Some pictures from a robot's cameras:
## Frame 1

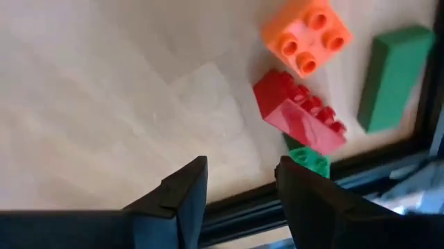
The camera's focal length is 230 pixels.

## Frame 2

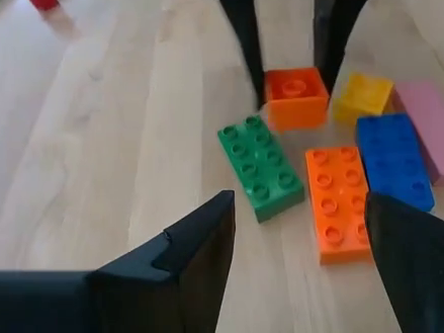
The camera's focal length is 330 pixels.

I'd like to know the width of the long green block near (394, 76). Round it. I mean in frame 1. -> The physical width of the long green block near (394, 76) comes out to 3 centimeters.
